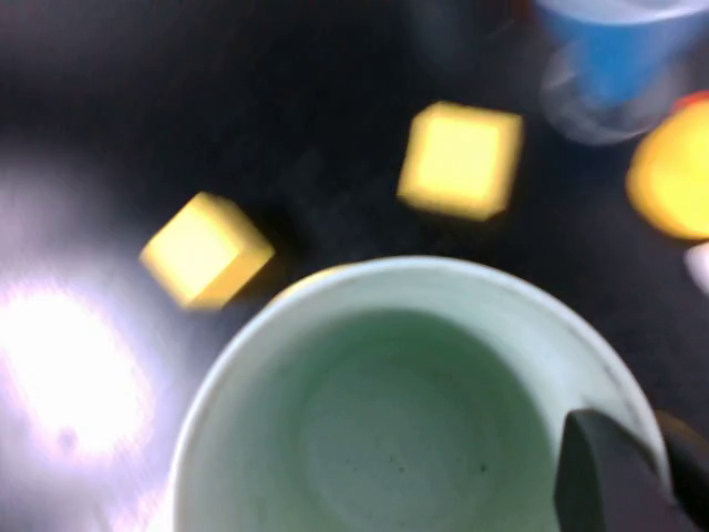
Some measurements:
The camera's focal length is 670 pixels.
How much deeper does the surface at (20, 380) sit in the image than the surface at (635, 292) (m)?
Around 0.069 metres.

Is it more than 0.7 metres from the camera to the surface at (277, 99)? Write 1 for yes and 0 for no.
0

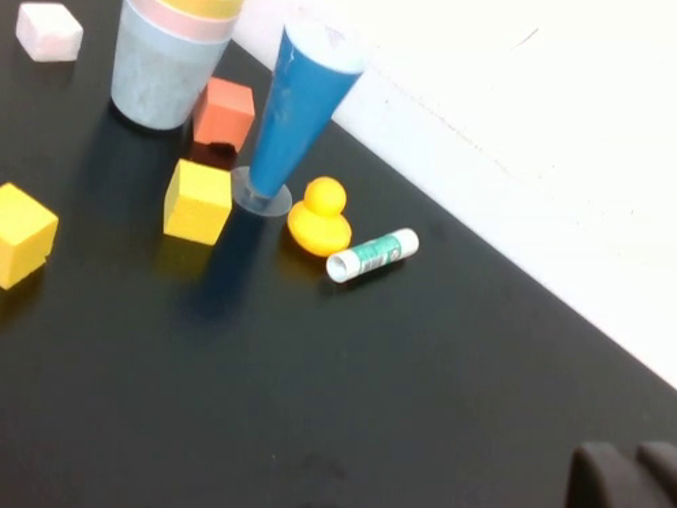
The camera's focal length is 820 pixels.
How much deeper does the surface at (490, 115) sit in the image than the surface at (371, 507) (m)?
Around 0.228 metres.

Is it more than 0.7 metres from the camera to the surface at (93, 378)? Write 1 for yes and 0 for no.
0

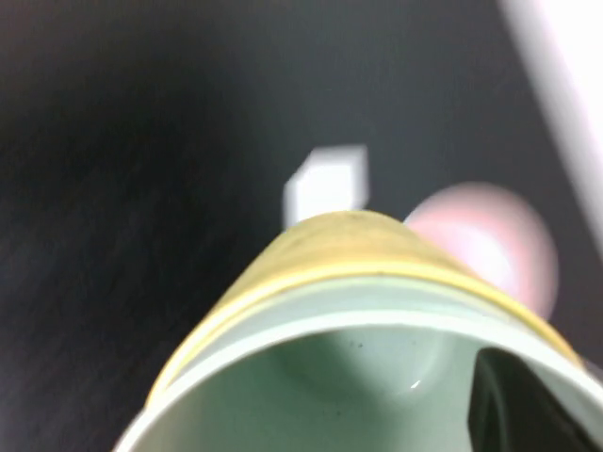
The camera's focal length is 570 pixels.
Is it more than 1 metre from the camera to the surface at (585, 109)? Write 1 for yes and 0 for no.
0

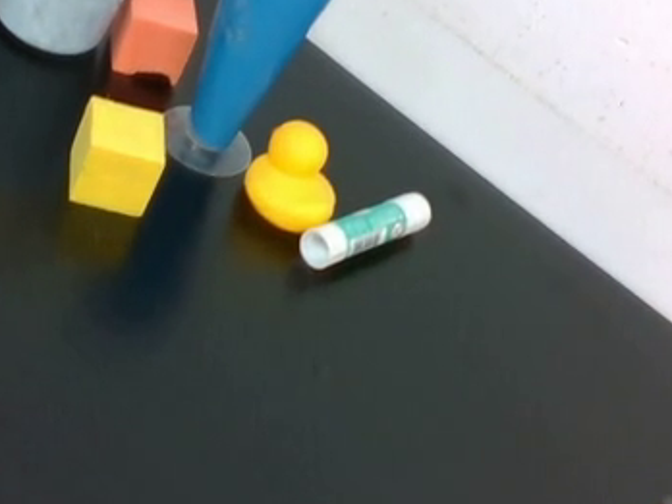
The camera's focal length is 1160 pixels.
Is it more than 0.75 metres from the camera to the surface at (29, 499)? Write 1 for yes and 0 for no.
0

